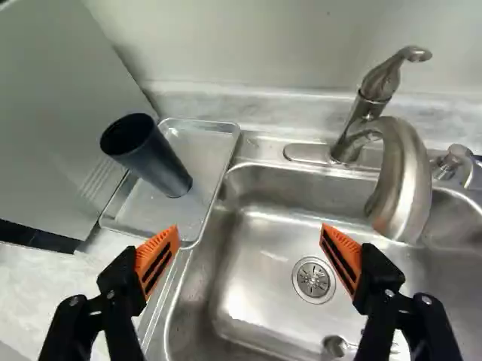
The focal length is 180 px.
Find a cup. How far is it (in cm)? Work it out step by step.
Position in the image: (160, 166)
Edge pixels: (137, 174), (163, 136)
Span in pixels = sqrt((163 - 137)**2 + (174 - 136)**2) = 46 px
Physical span ~ 7.8 cm
Depth = focal length * physical span / span in pixels = 180 * 7.8 / 46 = 30.5 cm
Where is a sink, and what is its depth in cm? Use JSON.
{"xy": [248, 277], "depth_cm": 50.5}
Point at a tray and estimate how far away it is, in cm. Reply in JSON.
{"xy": [203, 150], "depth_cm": 46.3}
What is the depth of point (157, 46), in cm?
39.1
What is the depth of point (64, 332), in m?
0.085
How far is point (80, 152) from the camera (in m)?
0.320
